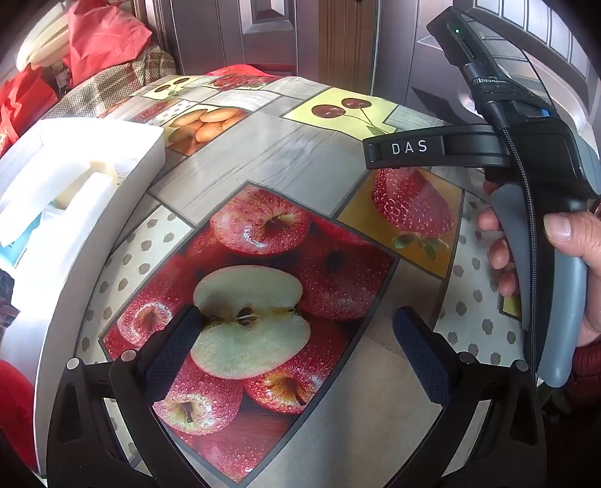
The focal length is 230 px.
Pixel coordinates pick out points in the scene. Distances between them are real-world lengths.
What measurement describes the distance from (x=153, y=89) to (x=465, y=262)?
0.641 meters

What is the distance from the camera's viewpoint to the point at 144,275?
4.99 inches

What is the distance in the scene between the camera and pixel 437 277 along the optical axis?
0.122 metres

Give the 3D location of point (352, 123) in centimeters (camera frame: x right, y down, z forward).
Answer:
(5.9, -13.1, 21.8)

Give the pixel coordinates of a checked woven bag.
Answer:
(124,79)

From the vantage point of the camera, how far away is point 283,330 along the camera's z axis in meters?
0.109

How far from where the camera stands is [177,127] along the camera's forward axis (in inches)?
9.56

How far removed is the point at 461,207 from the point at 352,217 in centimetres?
10.0

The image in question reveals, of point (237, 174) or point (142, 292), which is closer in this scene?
point (142, 292)

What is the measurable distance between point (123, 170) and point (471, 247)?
0.334 m

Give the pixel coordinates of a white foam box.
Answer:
(75, 180)

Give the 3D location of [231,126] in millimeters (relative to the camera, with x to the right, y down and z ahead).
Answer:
(-73, -133, 227)

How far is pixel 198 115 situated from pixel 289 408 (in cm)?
32.6

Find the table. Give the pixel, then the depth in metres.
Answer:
[293, 150], 0.193 metres

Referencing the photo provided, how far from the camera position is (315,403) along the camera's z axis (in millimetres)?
88

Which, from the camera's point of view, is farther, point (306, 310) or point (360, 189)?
point (360, 189)

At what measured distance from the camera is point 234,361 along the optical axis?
100 millimetres

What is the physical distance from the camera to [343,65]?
1.128 ft

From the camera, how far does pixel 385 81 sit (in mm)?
413

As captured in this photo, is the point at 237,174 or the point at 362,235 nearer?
the point at 362,235
